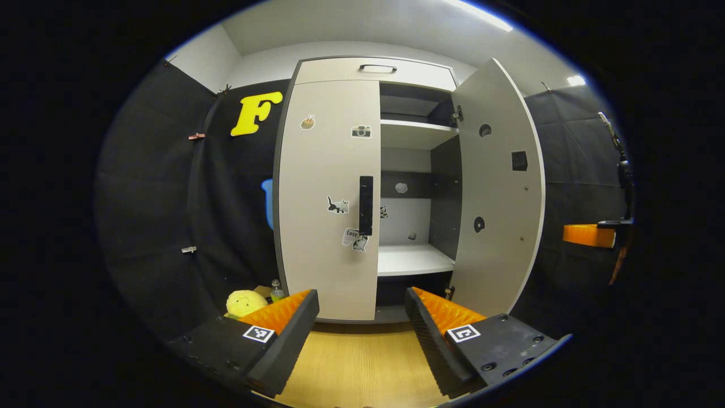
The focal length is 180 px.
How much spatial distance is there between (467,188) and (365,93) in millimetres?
403

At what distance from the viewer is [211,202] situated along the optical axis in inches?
29.82

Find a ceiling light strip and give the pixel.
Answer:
(478, 14)

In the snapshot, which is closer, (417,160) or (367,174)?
(367,174)

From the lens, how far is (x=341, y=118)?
0.41 meters

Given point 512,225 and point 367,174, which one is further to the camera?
point 367,174

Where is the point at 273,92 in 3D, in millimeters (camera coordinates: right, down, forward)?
(-488, -735, 750)

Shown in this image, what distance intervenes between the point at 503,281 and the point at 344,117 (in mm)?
560

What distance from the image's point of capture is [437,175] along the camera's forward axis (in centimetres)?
64.0

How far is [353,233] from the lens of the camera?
1.446 feet

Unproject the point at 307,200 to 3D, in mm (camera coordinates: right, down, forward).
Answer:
(-128, -18, 432)

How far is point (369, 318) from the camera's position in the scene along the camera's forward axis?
0.47 meters

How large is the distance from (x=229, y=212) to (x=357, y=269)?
2.563 feet

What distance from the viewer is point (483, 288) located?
30.3 centimetres

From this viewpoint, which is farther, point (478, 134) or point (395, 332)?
point (395, 332)

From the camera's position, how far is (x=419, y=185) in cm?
72.6

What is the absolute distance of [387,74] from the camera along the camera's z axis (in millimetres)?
407

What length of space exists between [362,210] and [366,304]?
1.077 ft
